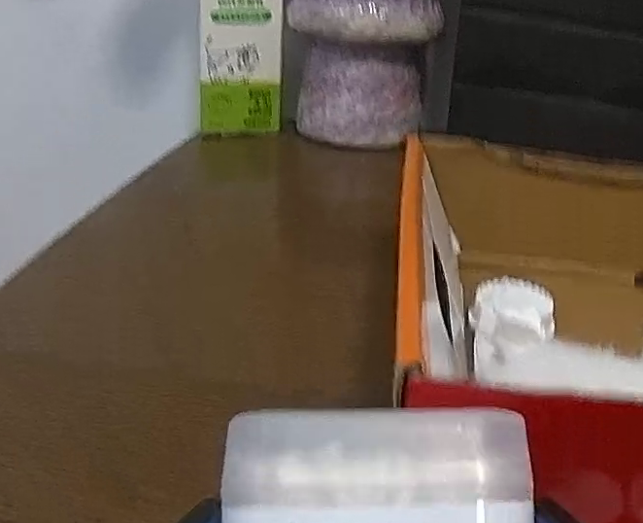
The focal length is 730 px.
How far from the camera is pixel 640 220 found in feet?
1.275

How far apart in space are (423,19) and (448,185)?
251mm

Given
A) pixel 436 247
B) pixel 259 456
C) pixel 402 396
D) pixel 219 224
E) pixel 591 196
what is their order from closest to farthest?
1. pixel 259 456
2. pixel 402 396
3. pixel 436 247
4. pixel 591 196
5. pixel 219 224

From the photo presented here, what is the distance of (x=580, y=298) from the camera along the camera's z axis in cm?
38.0

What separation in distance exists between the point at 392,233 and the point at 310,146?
0.208m

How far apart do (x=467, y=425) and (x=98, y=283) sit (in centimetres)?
30.6

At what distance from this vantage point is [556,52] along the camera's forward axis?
564 millimetres

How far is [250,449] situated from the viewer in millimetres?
126

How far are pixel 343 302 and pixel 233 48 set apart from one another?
0.350 m

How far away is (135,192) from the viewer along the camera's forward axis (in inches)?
20.67

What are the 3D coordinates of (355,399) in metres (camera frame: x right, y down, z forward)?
(0.014, 0.057, 0.298)

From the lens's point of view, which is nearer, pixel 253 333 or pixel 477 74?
pixel 253 333

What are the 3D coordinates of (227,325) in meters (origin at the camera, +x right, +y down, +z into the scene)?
(-0.046, 0.031, 0.353)

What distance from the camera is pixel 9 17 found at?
2.555 feet

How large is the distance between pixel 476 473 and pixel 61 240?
38.0 cm

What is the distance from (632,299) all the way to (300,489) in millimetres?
317

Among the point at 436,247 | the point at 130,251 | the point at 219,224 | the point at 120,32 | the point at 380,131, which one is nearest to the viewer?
the point at 436,247

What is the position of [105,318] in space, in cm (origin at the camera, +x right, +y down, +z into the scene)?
(-11.0, 2.7, 35.6)

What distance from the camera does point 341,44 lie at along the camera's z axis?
1.978 feet

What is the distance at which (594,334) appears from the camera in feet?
1.137

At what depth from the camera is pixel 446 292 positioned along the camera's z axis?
313 millimetres

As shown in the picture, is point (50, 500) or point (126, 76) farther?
point (126, 76)

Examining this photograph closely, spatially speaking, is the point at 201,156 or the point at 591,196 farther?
the point at 201,156
